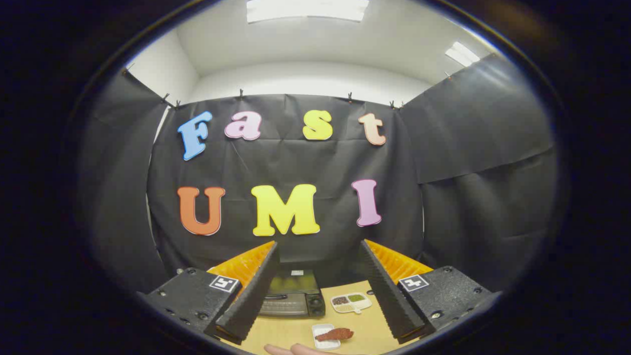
Checking the spot at (x=335, y=237) against the spot at (x=331, y=161), the farther from the camera turns out to be the spot at (x=331, y=161).
The direct distance between the spot at (x=386, y=138) and the spot at (x=335, y=237) works out to 0.806m.
The spot at (x=386, y=138) is at a depth of 1.006m.
Relative to the camera, the spot at (x=354, y=203) sits at a depth of 0.853m.
Measured from the camera, the farther of the spot at (x=223, y=274) and the spot at (x=385, y=239) is the spot at (x=385, y=239).
